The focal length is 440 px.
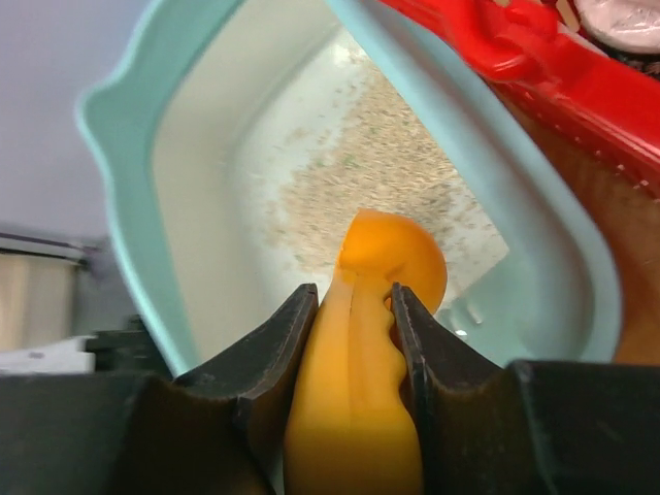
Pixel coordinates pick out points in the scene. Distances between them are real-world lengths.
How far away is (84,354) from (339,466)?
381mm

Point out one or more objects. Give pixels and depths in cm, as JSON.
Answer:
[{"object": "scoop", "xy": [372, 299], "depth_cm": 13.0}, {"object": "litter", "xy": [383, 175], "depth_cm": 42.0}, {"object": "box", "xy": [130, 217], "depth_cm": 42.5}]

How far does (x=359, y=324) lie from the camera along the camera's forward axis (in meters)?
0.111

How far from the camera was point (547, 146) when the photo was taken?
33.2 centimetres

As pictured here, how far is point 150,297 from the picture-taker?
0.382 m

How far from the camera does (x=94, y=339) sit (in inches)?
15.39

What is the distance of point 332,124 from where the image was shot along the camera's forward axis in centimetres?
47.5

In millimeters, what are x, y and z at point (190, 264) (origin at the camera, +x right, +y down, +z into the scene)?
(-144, 18, 465)

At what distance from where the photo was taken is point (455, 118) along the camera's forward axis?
0.242m

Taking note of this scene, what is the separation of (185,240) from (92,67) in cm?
21.6

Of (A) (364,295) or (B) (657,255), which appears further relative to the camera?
(B) (657,255)

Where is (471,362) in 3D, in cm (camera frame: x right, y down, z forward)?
(2.7, 2.2, 8.3)

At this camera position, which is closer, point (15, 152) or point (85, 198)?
point (15, 152)

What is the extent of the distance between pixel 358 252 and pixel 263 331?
2.93 inches

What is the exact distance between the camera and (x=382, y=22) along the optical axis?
265mm

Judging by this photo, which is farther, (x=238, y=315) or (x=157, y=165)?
(x=157, y=165)

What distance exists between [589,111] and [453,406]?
0.265ft

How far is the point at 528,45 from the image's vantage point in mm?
103
